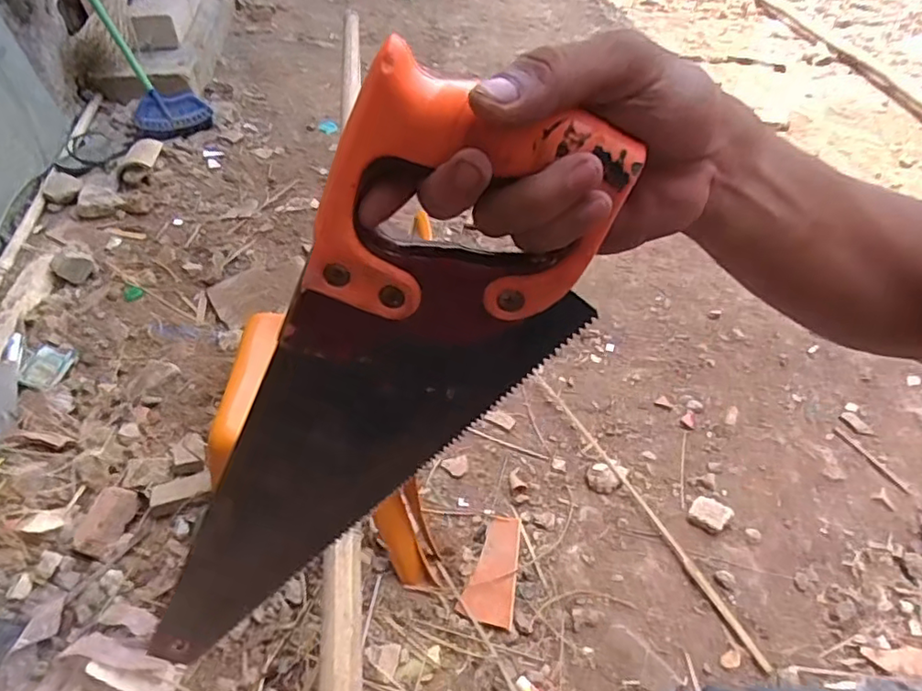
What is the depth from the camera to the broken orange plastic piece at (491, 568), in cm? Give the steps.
Edges: (496, 516), (485, 625)
True size across the line of sight: about 14.7 cm
Apparent size = sqrt((496 - 485)^2 + (625 - 516)^2) = 110 px
Focal length: about 610 px
Distance from the camera = focal length * true size / apparent size = 610 * 14.7 / 110 = 81.5 cm
